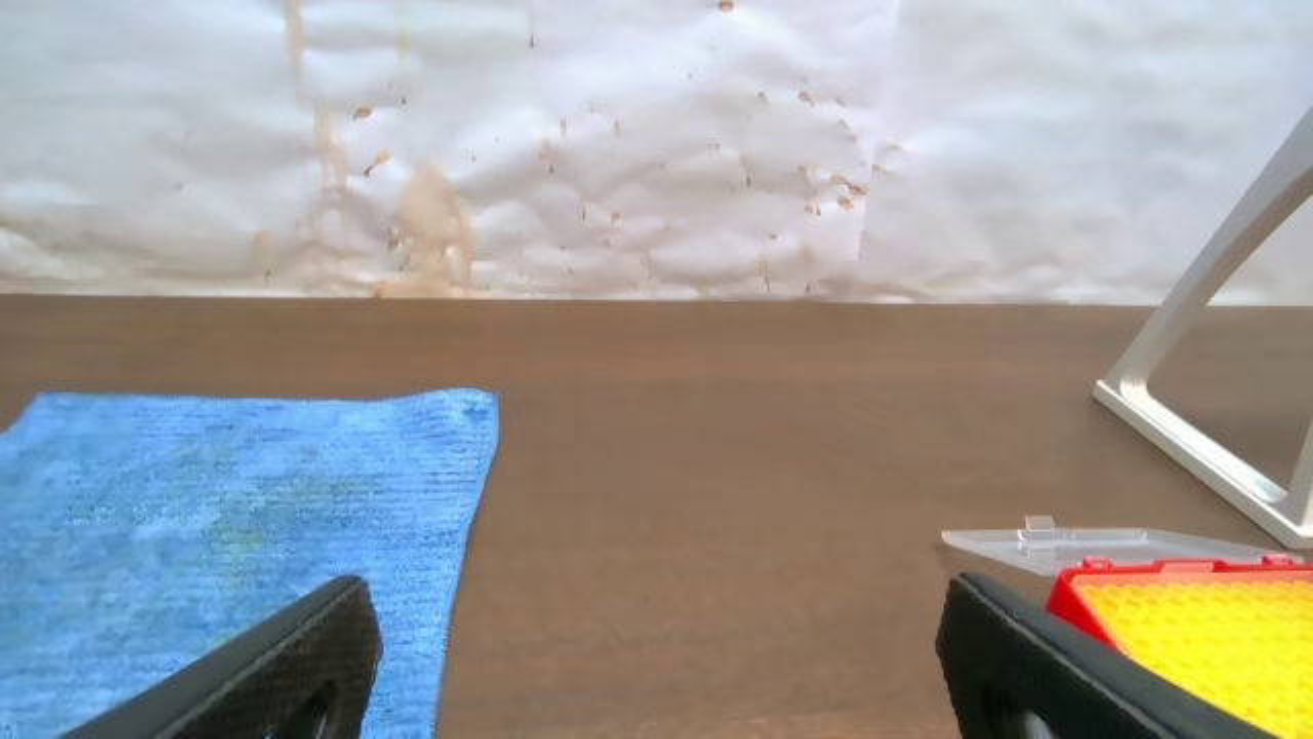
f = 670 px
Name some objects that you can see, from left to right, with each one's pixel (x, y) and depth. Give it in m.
blue cloth: [140, 536]; 0.331 m
clear plastic lid: [1041, 547]; 0.354 m
white metal stand: [1225, 259]; 0.413 m
red and yellow box: [1238, 637]; 0.234 m

